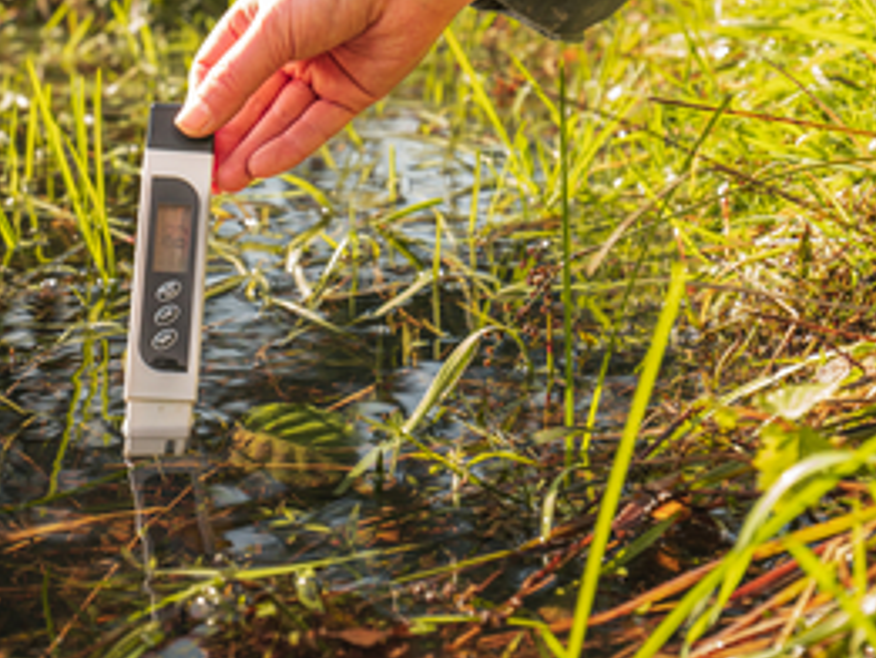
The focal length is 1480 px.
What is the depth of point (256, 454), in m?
0.678
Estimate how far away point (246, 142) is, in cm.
79.1
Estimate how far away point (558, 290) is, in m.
0.786
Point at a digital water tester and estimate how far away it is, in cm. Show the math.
Pixel: (166, 287)
Opposite edges: (156, 454), (179, 109)
Size in pixels = sqrt((179 - 156)^2 + (454 - 109)^2) = 346 px
True size ≈ 16.0 cm
Depth = focal length * true size / size in pixels = 1480 * 16.0 / 346 = 68.4 cm
